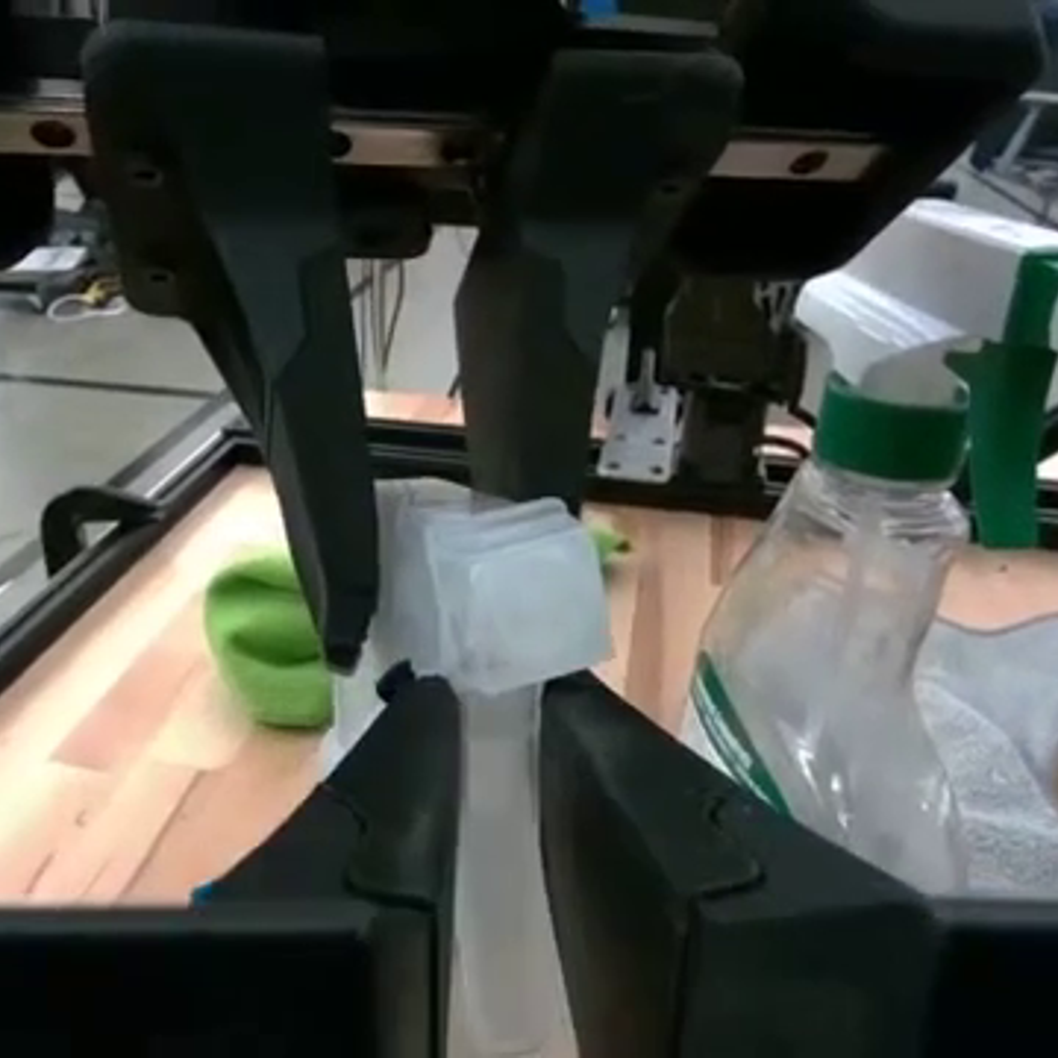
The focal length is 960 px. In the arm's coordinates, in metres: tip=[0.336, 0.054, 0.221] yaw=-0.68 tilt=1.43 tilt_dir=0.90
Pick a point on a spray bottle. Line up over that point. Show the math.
Spray bottle: at (977, 295)
Where the gripper would land: (496, 704)
Error right in the picture ≈ 0.094 m
Error up in the picture ≈ 0.085 m
Picture right, in the arm's axes = (cos(yaw), sin(yaw)) = (cos(-0.68), sin(-0.68)) = (0.778, -0.629)
Picture up, in the arm's axes = (-sin(yaw), cos(yaw)) = (0.629, 0.778)
Move = error right × picture right + error up × picture up = 0.094 × (0.778, -0.629) + 0.085 × (0.629, 0.778) = (0.127, 0.007) m
Target = tip + move = (0.336, 0.054) + (0.127, 0.007) = (0.463, 0.061) m
Distance to move = √(0.127² + 0.007²) = 0.127 m
Lined up already (within 0.02 m)? 0.127 ≥ 0.02, so no
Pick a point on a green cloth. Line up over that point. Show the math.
Green cloth: at (260, 630)
Where the gripper would land: (496, 704)
Error right in the picture ≈ -0.092 m
Error up in the picture ≈ 0.314 m
Picture right, in the arm's axes = (cos(yaw), sin(yaw)) = (cos(-0.68), sin(-0.68)) = (0.778, -0.629)
Picture up, in the arm's axes = (-sin(yaw), cos(yaw)) = (0.629, 0.778)
Move = error right × picture right + error up × picture up = -0.092 × (0.778, -0.629) + 0.314 × (0.629, 0.778) = (0.126, 0.302) m
Target = tip + move = (0.336, 0.054) + (0.126, 0.302) = (0.462, 0.356) m
Distance to move = √(0.126² + 0.302²) = 0.327 m
Lined up already (within 0.02 m)? 0.327 ≥ 0.02, so no
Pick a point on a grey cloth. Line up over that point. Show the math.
Grey cloth: at (1003, 680)
Where the gripper would land: (496, 704)
Error right in the picture ≈ 0.271 m
Error up in the picture ≈ 0.286 m
Picture right, in the arm's axes = (cos(yaw), sin(yaw)) = (cos(-0.68), sin(-0.68)) = (0.778, -0.629)
Picture up, in the arm's axes = (-sin(yaw), cos(yaw)) = (0.629, 0.778)
Move = error right × picture right + error up × picture up = 0.271 × (0.778, -0.629) + 0.286 × (0.629, 0.778) = (0.391, 0.052) m
Target = tip + move = (0.336, 0.054) + (0.391, 0.052) = (0.727, 0.106) m
Distance to move = √(0.391² + 0.052²) = 0.394 m
Lined up already (within 0.02 m)? 0.394 ≥ 0.02, so no
